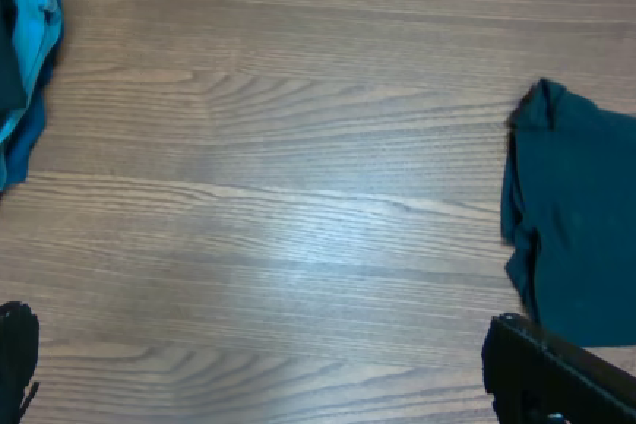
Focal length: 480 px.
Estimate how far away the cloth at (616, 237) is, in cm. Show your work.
Physical size ≈ 23.7 cm
Opposite edges: (616, 113), (616, 344)
Apparent size = 344 - 113 = 231 px
Depth = focal length · physical size / apparent size = 480 · 23.7 / 231 = 49.2 cm
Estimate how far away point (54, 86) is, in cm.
51.5
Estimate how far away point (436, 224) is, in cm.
48.4
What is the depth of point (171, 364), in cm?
45.0
